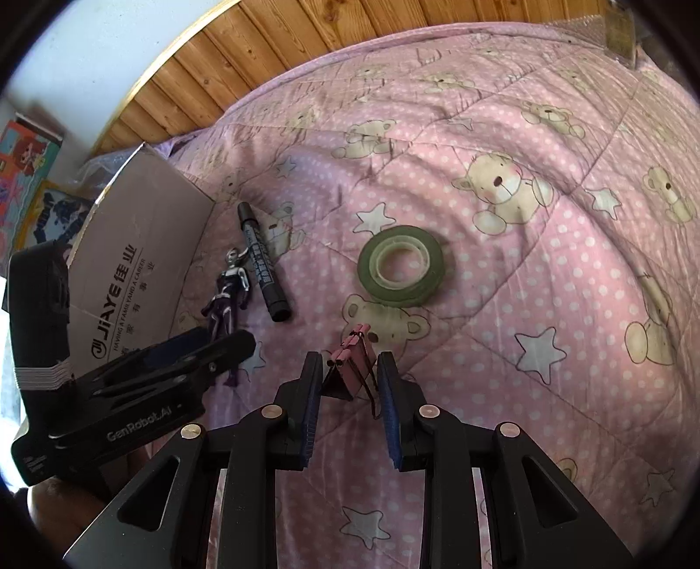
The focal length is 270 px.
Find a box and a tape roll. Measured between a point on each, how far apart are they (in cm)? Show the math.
Box: at (132, 254), depth ≈ 18.6 cm
Tape roll: at (402, 237), depth ≈ 15.5 cm
Gap in the image plane ≈ 22.7 cm
Depth gap = 18.6 - 15.5 = 3.1 cm
Total distance = √(gap in the image plane² + depth gap²) = √(22.7² + 3.1²) = 22.9 cm
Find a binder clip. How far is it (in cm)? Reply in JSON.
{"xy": [351, 364], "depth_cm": 11.0}
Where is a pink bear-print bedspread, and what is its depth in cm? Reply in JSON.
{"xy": [547, 163], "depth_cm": 13.3}
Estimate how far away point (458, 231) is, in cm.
14.5
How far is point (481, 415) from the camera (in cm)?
10.4
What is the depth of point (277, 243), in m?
0.204
